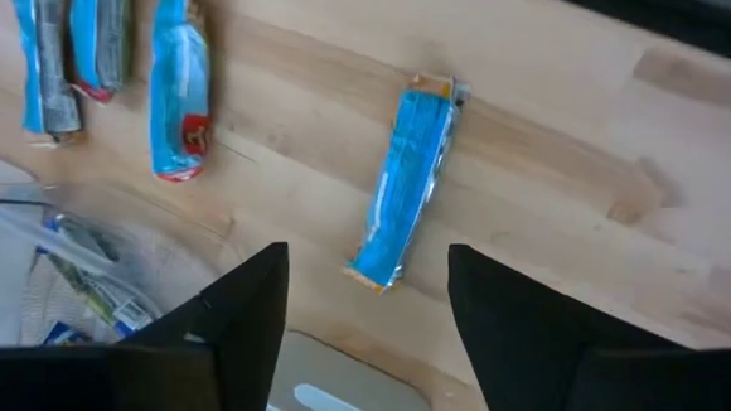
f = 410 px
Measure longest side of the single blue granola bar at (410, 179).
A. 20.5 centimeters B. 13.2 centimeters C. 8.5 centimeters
B
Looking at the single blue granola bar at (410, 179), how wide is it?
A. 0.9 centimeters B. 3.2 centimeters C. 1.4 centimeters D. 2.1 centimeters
B
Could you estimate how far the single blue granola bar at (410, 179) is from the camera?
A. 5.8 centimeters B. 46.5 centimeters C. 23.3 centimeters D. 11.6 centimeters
C
